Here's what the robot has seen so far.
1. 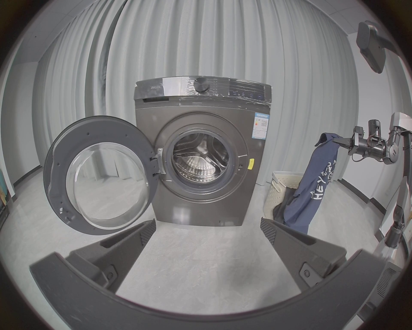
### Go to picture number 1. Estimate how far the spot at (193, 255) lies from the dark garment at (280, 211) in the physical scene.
~55 centimetres.

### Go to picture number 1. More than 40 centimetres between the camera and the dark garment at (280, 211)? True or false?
True.

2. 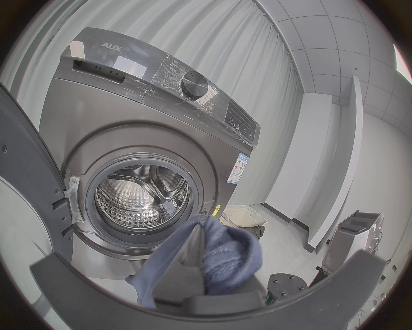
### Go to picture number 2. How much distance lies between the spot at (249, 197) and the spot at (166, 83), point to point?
~189 centimetres.

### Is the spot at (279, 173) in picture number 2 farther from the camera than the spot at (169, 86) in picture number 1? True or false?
True.

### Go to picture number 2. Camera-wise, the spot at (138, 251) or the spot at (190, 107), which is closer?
The spot at (190, 107).

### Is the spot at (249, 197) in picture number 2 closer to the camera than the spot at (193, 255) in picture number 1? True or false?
False.

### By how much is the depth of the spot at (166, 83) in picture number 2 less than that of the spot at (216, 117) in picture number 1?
26 centimetres.

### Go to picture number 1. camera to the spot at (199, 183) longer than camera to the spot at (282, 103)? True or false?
False.

